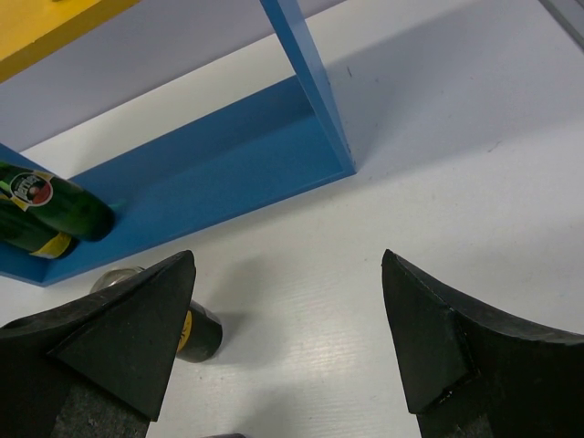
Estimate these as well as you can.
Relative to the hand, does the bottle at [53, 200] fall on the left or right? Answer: left
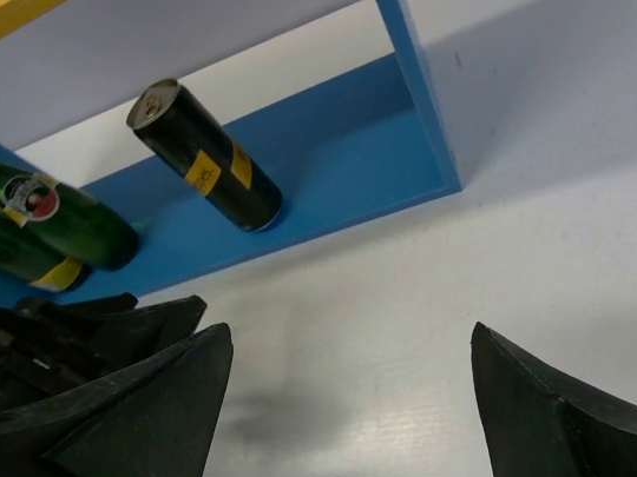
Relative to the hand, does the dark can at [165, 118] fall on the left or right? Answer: left
